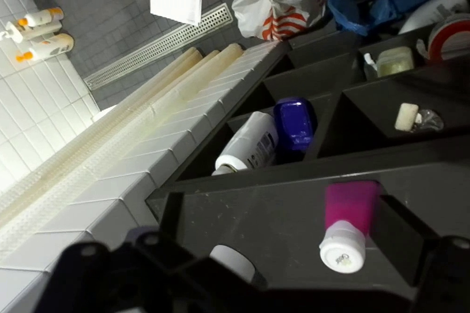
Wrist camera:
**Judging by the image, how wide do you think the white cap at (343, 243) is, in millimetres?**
The span of the white cap at (343, 243) from edge to edge is 39 mm.

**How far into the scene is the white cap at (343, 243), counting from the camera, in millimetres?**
From where the picture was taken, the white cap at (343, 243) is about 305 mm away.

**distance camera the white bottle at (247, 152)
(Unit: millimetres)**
Looking through the camera, the white bottle at (247, 152) is about 606 mm away.

